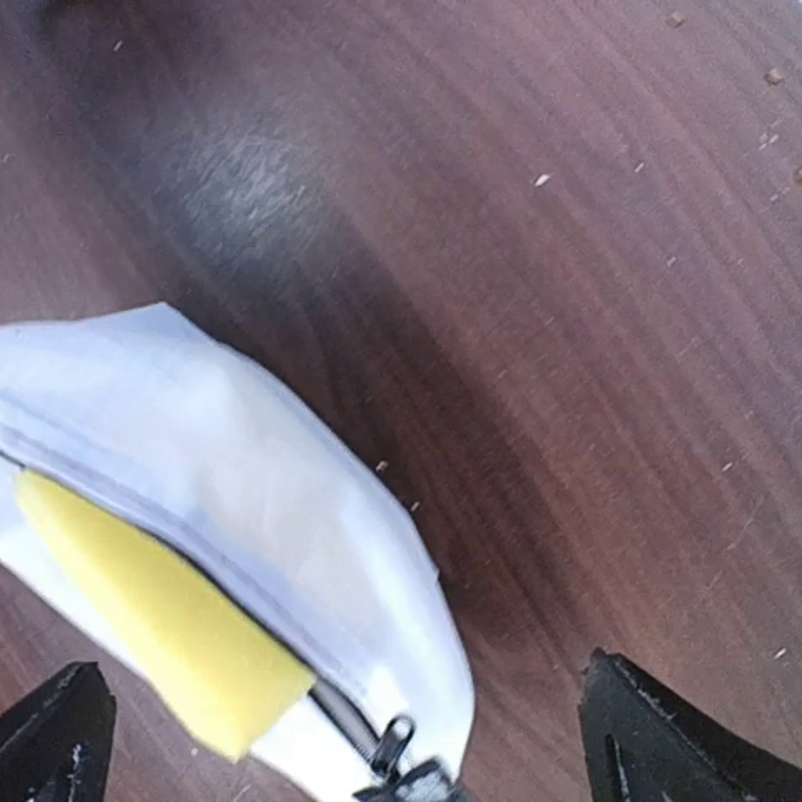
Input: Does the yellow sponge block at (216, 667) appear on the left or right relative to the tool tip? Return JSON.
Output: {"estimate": "left"}
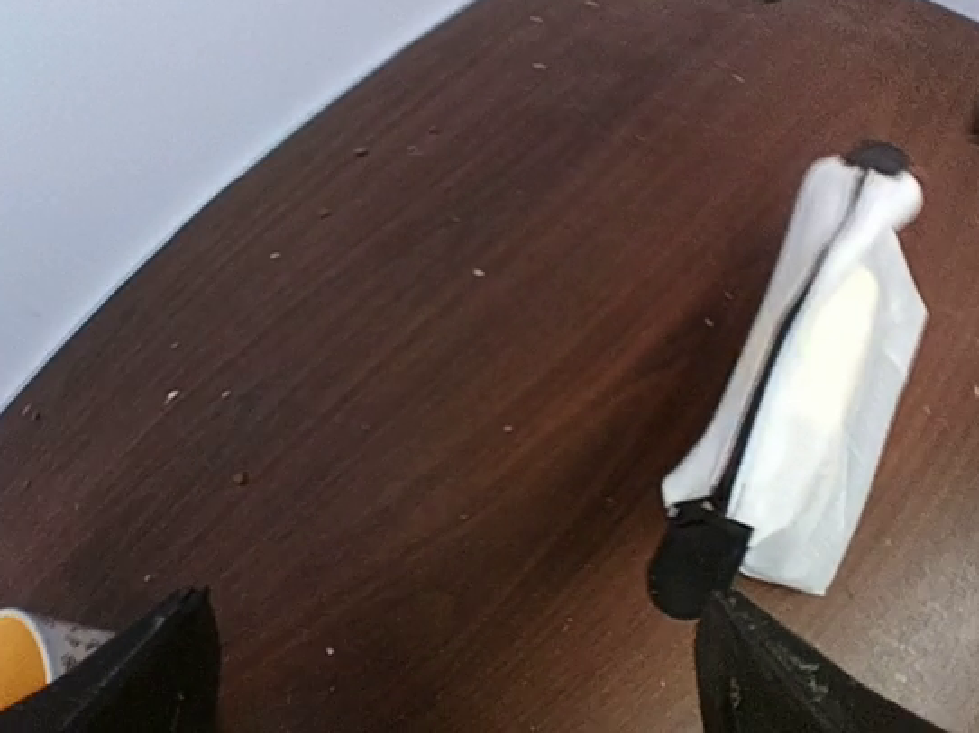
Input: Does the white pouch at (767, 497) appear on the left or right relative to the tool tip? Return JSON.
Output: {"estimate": "right"}
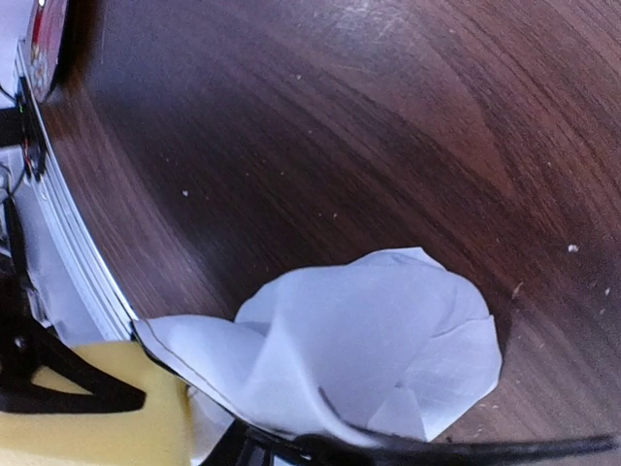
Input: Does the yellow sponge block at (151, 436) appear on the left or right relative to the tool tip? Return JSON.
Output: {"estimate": "left"}
